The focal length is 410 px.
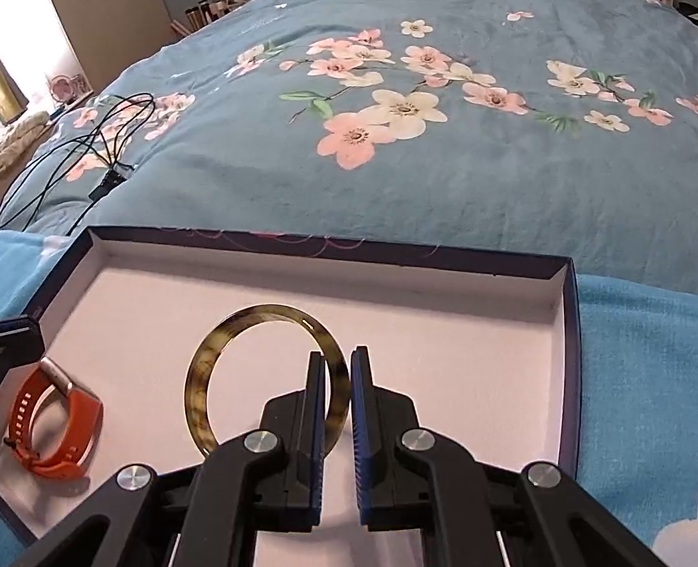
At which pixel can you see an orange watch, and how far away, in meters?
(58, 423), 0.180 meters

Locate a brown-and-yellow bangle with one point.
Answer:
(200, 375)

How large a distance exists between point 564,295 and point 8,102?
2.677m

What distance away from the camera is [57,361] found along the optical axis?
8.28 inches

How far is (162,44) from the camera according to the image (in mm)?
2206

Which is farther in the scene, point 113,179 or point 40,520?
point 113,179

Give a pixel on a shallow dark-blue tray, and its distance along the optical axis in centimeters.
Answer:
(333, 245), 18.7 centimeters

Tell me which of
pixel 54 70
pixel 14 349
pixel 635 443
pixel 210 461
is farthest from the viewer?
pixel 54 70

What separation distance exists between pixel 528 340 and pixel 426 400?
5.1 centimetres

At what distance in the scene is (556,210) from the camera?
30.5 cm

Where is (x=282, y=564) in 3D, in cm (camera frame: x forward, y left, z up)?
(12.4, 2.3, -10.5)

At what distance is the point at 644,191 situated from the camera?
302mm

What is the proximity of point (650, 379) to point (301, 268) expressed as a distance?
17.0cm

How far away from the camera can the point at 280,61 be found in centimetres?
54.7

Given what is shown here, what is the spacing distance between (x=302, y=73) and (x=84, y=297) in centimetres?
40.4

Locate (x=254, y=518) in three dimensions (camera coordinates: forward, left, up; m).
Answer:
(0.064, 0.017, -0.043)

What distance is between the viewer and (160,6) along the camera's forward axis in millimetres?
2064

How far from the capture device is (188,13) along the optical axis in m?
1.800

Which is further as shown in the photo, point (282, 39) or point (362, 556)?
point (282, 39)

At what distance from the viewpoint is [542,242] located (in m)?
0.302
